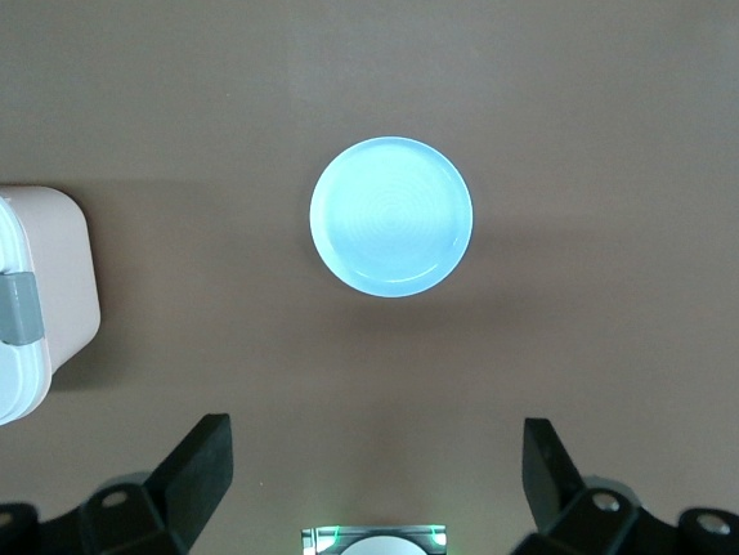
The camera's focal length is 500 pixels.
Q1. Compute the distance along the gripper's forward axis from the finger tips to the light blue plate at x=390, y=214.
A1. 16.9 in

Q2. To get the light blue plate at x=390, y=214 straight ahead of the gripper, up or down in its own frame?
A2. up

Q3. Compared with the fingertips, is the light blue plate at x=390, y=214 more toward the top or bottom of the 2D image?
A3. top

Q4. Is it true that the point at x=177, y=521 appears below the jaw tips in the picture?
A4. yes

